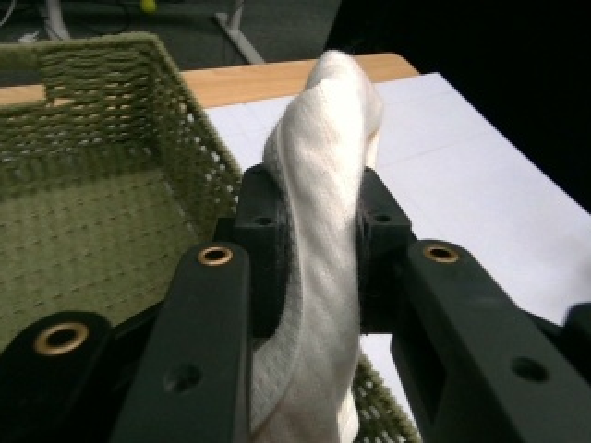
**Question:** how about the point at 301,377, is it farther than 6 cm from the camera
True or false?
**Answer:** true

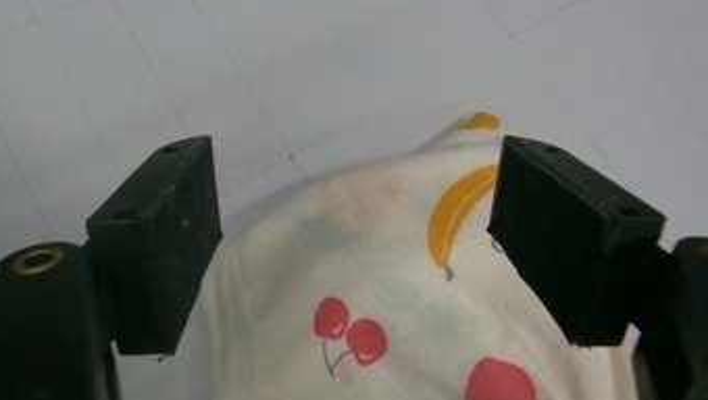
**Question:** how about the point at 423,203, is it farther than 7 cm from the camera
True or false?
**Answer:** true

